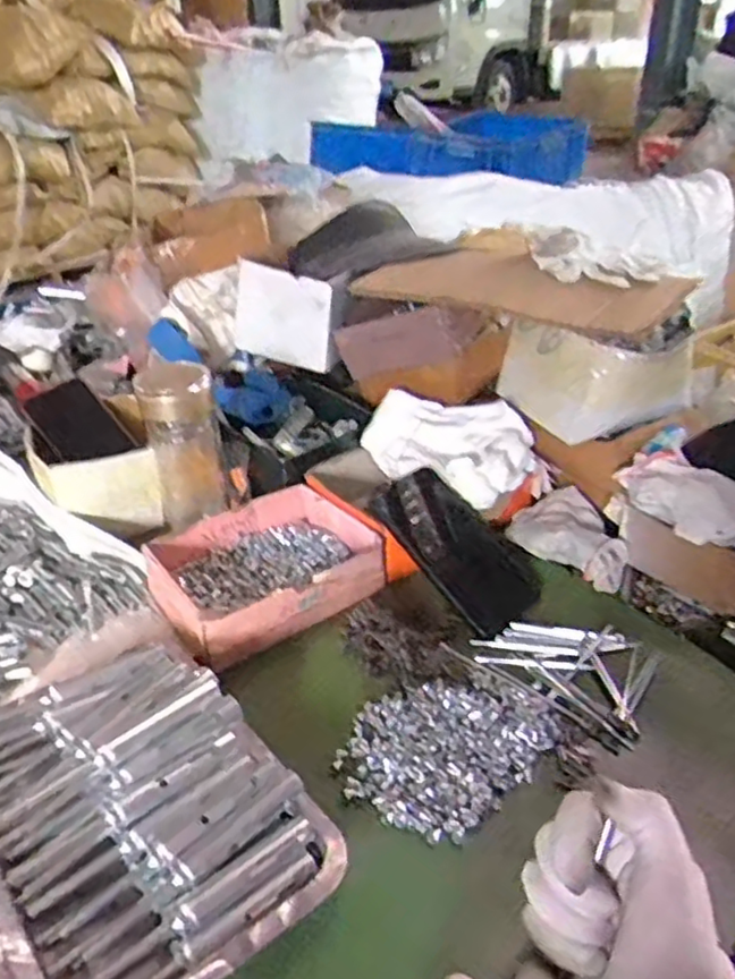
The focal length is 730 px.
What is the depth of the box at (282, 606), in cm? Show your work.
Endpoints: (174, 631), (376, 532)
Actual span: about 20.2 cm
Apparent span = sqrt((376 - 174)^2 + (631 - 532)^2) = 225 px
Depth = focal length * actual span / apparent span = 730 * 20.2 / 225 = 65.5 cm
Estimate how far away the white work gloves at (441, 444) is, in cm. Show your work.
Endpoints: (373, 412), (534, 469)
Actual span: about 16.9 cm
Apparent span = sqrt((534 - 373)^2 + (469 - 412)^2) = 171 px
Depth = focal length * actual span / apparent span = 730 * 16.9 / 171 = 72.1 cm
